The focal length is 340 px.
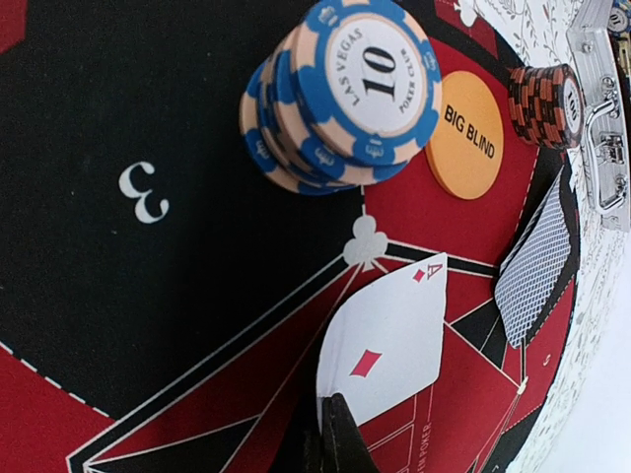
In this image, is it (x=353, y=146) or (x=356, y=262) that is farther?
(x=356, y=262)

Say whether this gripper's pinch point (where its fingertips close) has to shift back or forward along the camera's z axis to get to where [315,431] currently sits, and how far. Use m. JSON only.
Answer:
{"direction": "back", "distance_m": 0.020}

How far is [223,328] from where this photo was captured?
0.265 feet

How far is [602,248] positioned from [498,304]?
0.870ft

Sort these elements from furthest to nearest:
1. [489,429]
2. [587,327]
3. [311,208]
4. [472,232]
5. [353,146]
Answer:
[587,327]
[489,429]
[472,232]
[311,208]
[353,146]

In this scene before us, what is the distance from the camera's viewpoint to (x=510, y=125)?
13.0 cm

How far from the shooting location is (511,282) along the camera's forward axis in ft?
0.474

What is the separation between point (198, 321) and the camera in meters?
0.077

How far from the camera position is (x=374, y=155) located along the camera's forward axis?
0.065m

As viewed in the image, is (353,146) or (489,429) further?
(489,429)

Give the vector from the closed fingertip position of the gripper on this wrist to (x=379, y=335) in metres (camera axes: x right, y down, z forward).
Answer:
(0.019, -0.019, 0.013)

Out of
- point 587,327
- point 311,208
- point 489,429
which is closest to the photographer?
point 311,208

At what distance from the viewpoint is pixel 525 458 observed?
0.995 feet

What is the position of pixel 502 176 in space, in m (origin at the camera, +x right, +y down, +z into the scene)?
(0.081, -0.025, 0.131)

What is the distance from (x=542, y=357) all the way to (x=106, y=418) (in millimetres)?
281

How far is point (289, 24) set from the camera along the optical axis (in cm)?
7.4

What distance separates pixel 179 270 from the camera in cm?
7.3

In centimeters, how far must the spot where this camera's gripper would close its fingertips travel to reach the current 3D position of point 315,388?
0.6

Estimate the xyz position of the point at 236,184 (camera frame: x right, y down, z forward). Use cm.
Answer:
(-1.9, -1.2, 7.6)

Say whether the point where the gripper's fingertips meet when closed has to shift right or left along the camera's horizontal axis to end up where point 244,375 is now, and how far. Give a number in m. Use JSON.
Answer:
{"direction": "left", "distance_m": 0.022}

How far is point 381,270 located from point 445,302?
40 mm

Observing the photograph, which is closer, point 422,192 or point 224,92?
point 224,92

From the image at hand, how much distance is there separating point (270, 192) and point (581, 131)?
149mm

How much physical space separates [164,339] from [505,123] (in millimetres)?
152

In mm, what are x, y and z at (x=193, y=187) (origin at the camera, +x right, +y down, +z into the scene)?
(-28, -10, 71)

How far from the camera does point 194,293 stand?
2.98 inches

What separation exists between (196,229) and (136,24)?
0.050m
